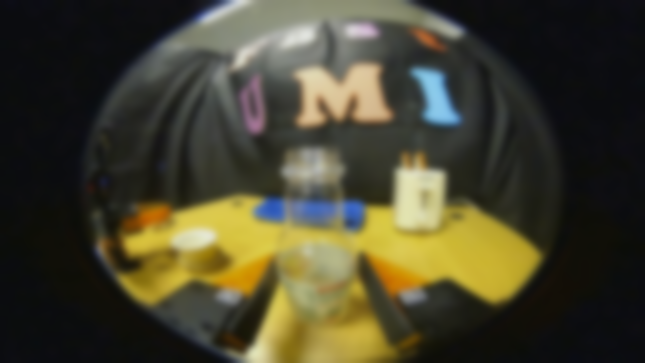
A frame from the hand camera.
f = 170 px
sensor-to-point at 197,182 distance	837 mm
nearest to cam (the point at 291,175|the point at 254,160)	the point at 291,175
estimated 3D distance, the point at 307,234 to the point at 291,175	42 mm
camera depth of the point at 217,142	753 mm
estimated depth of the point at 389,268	106 mm
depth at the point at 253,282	87 mm
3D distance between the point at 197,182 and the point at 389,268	1149 mm
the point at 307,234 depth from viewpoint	95 mm
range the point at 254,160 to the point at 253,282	740 mm
